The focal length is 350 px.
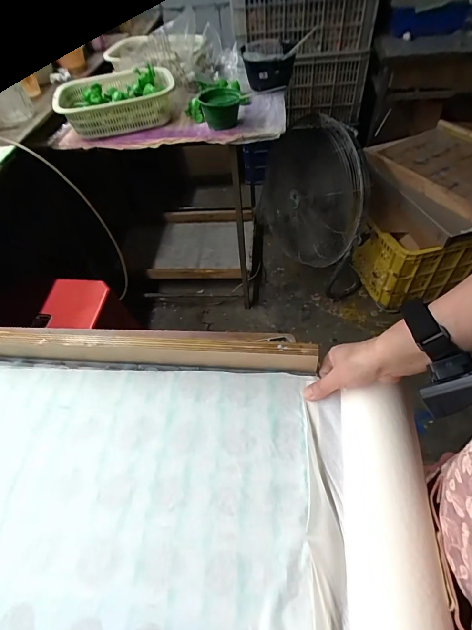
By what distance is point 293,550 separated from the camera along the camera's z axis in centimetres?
33.1

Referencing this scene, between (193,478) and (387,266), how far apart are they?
1157 mm

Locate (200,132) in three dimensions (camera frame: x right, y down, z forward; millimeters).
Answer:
(-91, -469, 907)

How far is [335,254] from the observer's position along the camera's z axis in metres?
1.342

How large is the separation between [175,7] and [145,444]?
82.77 inches

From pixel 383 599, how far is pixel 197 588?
0.525 ft

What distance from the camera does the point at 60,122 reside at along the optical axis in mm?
962

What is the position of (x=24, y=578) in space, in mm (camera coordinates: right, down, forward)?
(-200, 249, 334)

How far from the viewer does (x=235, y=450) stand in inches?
15.66

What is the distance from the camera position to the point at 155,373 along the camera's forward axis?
0.467m

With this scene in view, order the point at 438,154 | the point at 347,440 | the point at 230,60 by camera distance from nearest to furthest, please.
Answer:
1. the point at 347,440
2. the point at 230,60
3. the point at 438,154

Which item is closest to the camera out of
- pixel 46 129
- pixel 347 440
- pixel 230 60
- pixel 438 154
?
pixel 347 440

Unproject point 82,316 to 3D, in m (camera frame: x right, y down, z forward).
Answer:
(-0.358, 0.005, 0.824)

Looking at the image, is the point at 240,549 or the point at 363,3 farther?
the point at 363,3

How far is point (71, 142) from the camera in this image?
3.070 ft

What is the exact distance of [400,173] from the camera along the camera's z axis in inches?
52.01

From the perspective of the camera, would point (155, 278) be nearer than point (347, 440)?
No

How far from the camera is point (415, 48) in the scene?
4.658 feet

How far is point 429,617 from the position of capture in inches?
10.88

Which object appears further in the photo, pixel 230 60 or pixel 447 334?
pixel 230 60

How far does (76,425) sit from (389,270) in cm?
117.6

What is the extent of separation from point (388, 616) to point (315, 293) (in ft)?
4.269

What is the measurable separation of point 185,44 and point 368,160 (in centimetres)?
75.2
